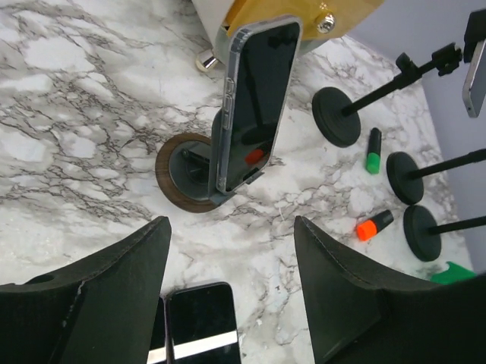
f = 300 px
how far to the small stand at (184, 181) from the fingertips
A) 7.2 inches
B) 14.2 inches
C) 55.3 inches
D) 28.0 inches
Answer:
A
